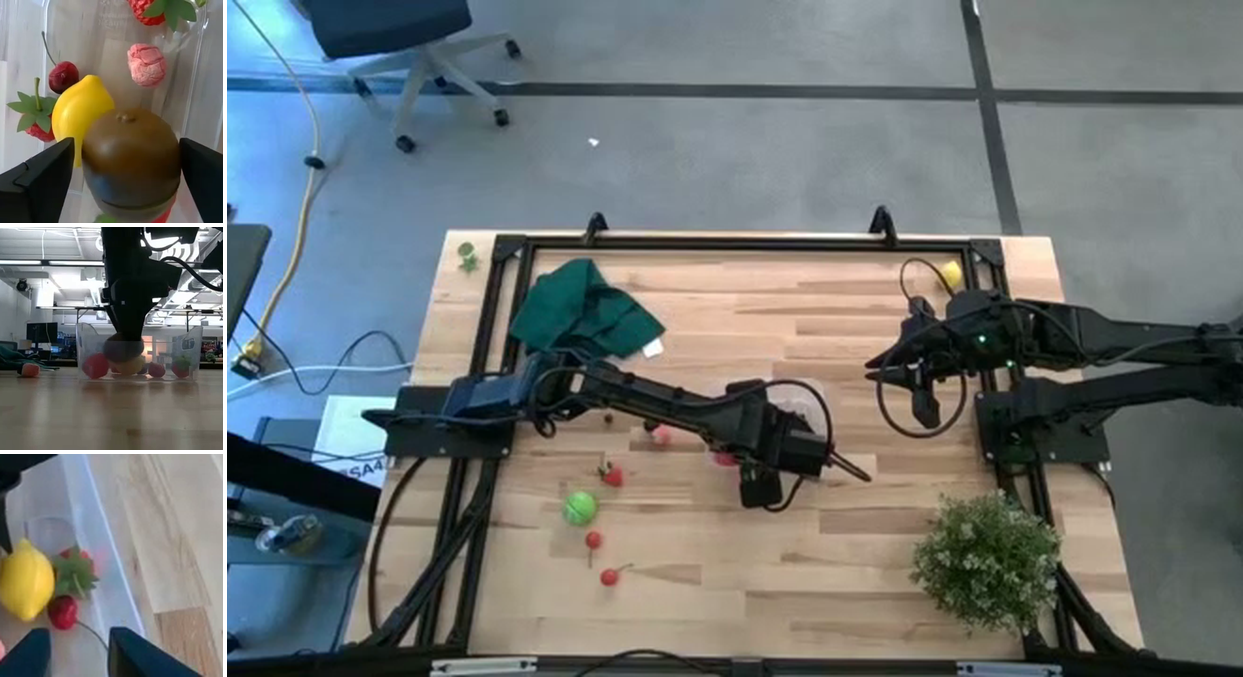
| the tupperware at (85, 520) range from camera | 42.0 centimetres |
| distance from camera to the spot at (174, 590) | 38.5 centimetres |
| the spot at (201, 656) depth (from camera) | 35.4 centimetres |
